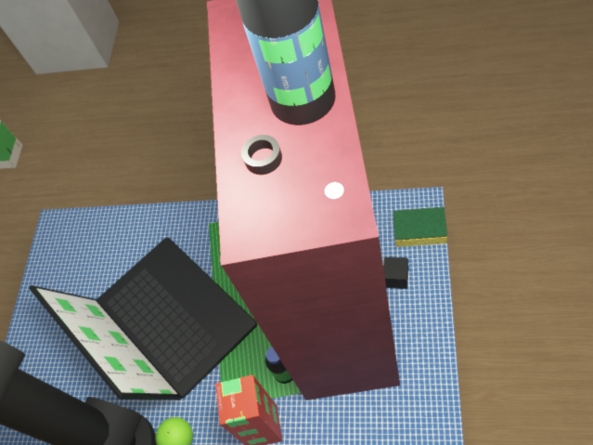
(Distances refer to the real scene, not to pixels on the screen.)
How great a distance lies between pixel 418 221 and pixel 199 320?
0.509m

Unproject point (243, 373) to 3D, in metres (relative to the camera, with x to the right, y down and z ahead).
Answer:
(-0.107, 0.305, 1.336)

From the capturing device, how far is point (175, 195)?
2385 millimetres

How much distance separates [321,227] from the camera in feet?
2.519

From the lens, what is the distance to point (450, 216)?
7.045 feet

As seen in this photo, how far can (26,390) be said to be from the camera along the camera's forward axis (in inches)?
39.48

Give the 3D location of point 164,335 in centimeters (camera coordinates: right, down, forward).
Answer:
(-27.9, 23.9, 139.3)

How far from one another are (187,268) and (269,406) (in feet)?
1.306

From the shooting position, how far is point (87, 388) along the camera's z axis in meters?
1.380

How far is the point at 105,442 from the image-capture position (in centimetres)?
117.0

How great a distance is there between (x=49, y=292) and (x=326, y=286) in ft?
2.366

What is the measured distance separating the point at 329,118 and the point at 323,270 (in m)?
0.196

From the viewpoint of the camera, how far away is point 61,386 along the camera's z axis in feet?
4.572

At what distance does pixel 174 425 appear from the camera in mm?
1245

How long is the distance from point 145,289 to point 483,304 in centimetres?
104.5

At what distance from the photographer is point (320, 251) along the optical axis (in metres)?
0.763

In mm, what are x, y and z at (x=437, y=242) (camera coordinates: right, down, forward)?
(299, 43, 1394)

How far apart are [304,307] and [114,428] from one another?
510 mm
